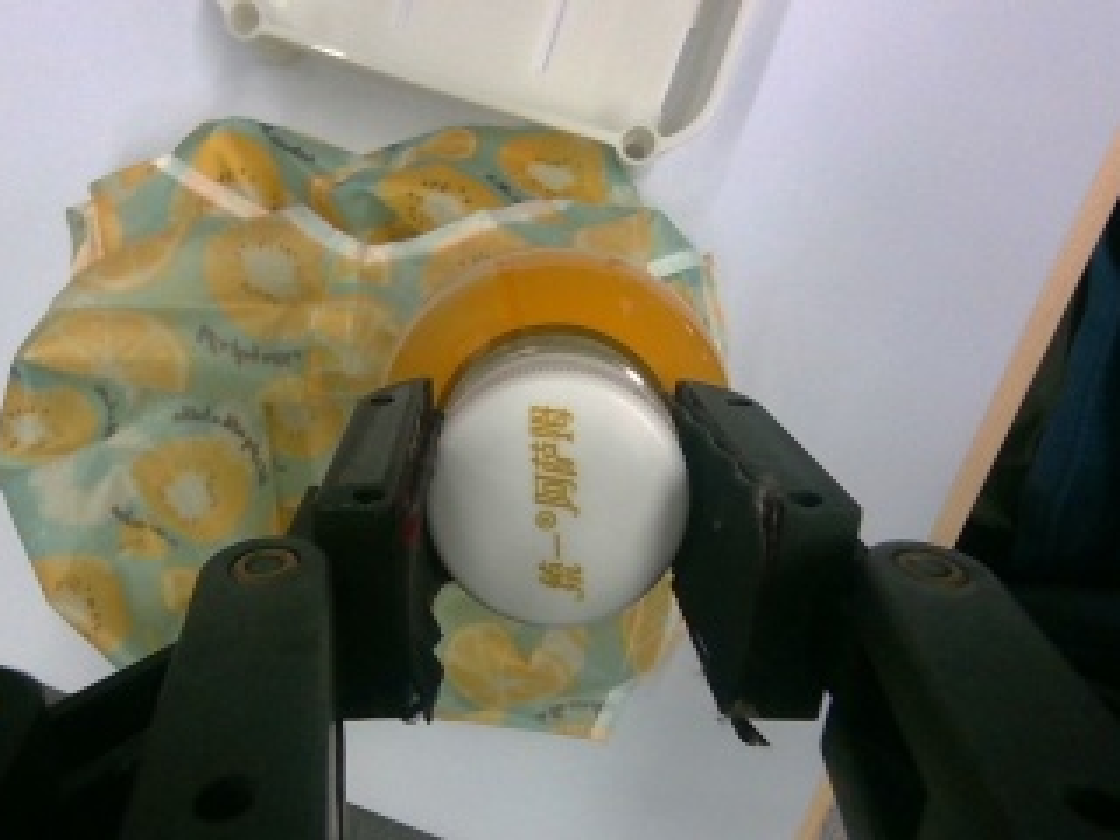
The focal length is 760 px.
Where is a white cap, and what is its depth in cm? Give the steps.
Position in the image: (558, 505)
Opposite edges: (558, 341), (558, 621)
Span in pixels = 621 − 341 = 280 px
Physical span ≈ 3.5 cm
Distance = focal length × physical span ÷ span in pixels = 760 × 3.5 ÷ 280 = 9.5 cm
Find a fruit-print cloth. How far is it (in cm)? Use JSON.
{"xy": [267, 246], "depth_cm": 26.2}
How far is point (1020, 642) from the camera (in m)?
0.061
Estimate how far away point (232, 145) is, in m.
0.290
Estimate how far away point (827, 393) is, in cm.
33.3
